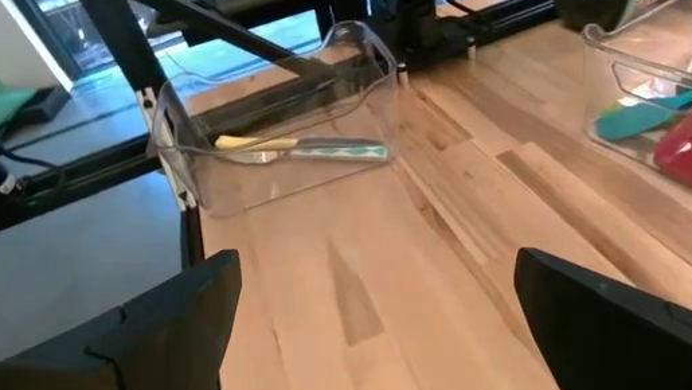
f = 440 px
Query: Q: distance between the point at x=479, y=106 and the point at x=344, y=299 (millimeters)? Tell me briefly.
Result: The point at x=344, y=299 lies at a distance from the point at x=479, y=106 of about 299 millimeters.
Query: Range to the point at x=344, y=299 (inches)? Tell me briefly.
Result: The z-distance from the camera to the point at x=344, y=299 is 14.5 inches.
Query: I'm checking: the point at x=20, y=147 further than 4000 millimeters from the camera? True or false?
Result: False
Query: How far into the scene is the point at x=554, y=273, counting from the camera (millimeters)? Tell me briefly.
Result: The camera is separated from the point at x=554, y=273 by 91 millimeters.
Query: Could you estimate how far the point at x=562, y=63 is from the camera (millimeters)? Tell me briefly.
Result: Seen from the camera, the point at x=562, y=63 lies at a depth of 554 millimeters.
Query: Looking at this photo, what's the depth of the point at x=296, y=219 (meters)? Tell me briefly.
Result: The range from the camera to the point at x=296, y=219 is 0.452 meters.
